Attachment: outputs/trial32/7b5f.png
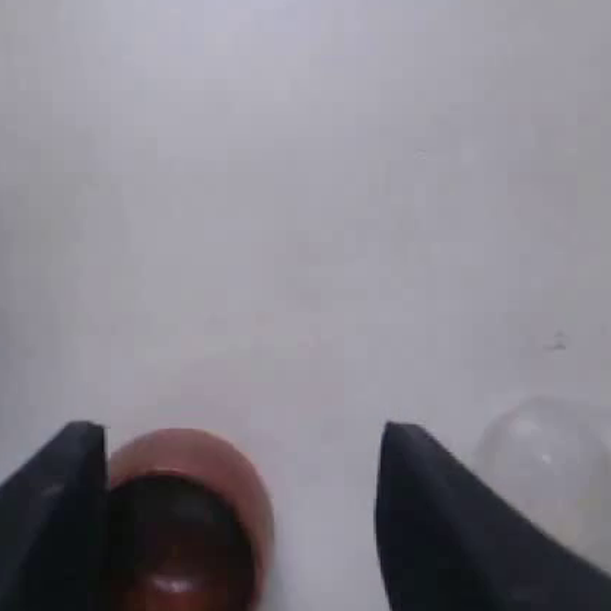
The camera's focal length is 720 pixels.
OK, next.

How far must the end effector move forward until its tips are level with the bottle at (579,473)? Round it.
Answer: 0.15 m.
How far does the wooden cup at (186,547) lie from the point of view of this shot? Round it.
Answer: 0.30 m.
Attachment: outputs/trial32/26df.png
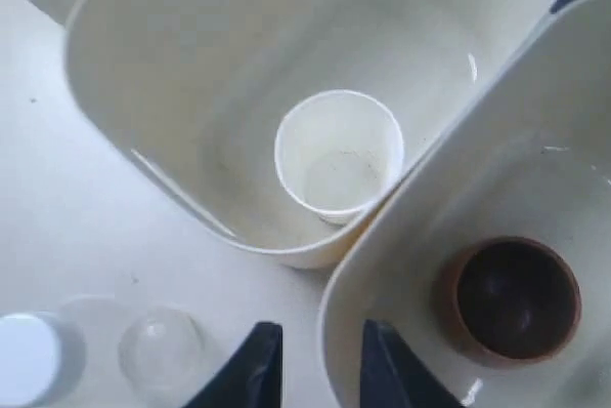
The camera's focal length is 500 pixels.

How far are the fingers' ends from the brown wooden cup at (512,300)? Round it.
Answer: 0.24 m.
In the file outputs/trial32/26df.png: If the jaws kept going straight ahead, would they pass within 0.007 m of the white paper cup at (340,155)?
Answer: Nope.
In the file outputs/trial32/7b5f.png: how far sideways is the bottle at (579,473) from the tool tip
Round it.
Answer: 0.14 m right.
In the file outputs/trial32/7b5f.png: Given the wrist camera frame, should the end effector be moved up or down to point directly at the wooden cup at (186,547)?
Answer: Down.
